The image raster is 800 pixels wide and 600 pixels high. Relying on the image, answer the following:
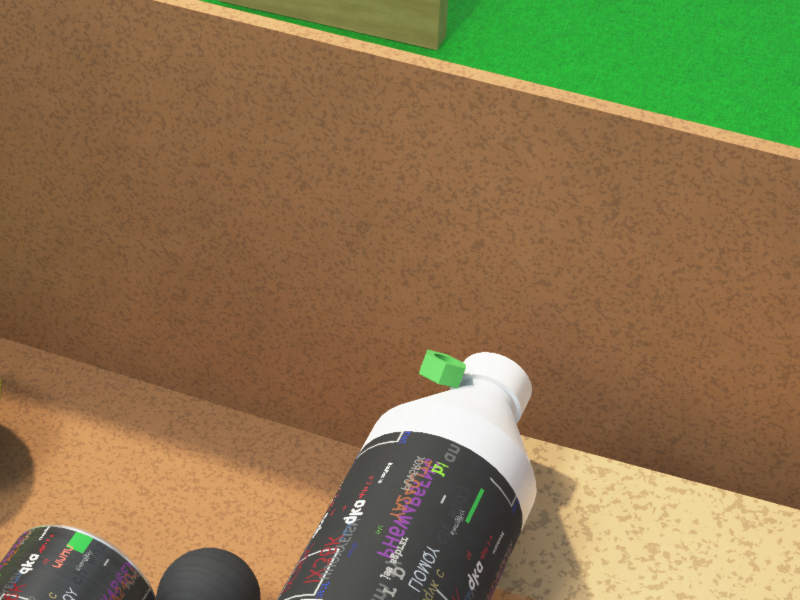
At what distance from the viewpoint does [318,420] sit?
0.839 metres

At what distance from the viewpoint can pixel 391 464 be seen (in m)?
0.643

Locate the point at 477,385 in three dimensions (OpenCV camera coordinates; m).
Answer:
(0.030, 0.033, 0.699)

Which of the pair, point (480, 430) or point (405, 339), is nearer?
point (480, 430)

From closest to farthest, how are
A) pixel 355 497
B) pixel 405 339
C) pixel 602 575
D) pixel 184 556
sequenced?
pixel 355 497, pixel 602 575, pixel 184 556, pixel 405 339

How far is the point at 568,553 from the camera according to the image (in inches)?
27.45

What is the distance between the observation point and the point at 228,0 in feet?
8.410

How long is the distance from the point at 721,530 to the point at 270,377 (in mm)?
230

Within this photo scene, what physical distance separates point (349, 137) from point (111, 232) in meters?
0.143

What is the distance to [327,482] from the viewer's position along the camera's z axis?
0.823 meters

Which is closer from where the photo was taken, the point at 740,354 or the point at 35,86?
the point at 740,354

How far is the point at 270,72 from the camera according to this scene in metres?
0.722

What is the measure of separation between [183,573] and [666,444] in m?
0.210

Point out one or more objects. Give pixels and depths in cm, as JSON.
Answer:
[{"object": "bottle", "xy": [429, 498], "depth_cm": 63.0}]

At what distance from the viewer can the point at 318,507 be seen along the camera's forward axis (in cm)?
81.1

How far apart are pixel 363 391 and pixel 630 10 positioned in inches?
73.66

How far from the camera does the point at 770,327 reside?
0.707 metres

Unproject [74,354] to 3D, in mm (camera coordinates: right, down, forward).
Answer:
(-158, 26, 875)
